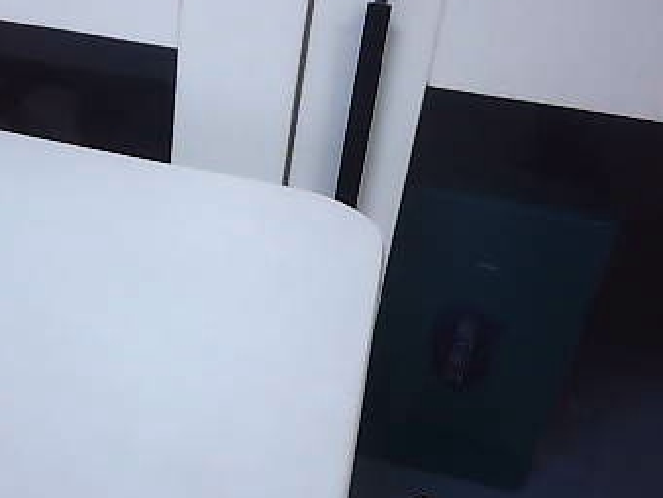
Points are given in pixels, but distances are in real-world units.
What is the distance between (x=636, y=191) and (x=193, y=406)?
13.02 inches

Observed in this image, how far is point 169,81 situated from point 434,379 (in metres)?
0.276

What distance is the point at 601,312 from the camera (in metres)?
0.582

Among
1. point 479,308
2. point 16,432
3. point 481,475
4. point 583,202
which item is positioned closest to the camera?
point 16,432

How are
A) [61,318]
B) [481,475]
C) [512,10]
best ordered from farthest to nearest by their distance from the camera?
1. [481,475]
2. [512,10]
3. [61,318]

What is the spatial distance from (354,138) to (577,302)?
0.189 m

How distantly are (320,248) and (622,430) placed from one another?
312mm

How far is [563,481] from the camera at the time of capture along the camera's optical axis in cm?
65.7

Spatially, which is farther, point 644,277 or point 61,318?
point 644,277

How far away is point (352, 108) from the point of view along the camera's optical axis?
1.645 ft

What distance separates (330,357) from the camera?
1.127 ft

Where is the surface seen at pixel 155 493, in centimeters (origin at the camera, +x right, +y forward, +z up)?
(-5.3, 26.7, -7.4)

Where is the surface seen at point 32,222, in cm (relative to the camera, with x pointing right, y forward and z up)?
(-13.7, 39.8, 1.2)

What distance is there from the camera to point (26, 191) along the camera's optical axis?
424 mm

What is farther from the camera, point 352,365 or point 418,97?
point 418,97

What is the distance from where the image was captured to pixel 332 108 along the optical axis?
51.4 cm

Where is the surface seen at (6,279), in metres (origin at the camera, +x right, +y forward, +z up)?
(-0.132, 0.354, -0.012)

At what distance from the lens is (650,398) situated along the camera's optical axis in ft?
2.003

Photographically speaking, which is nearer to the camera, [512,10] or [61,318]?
[61,318]

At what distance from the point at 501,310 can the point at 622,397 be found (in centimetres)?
10.1

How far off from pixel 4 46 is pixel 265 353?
0.291 meters

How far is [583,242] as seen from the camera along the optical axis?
561mm

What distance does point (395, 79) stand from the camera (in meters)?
0.502
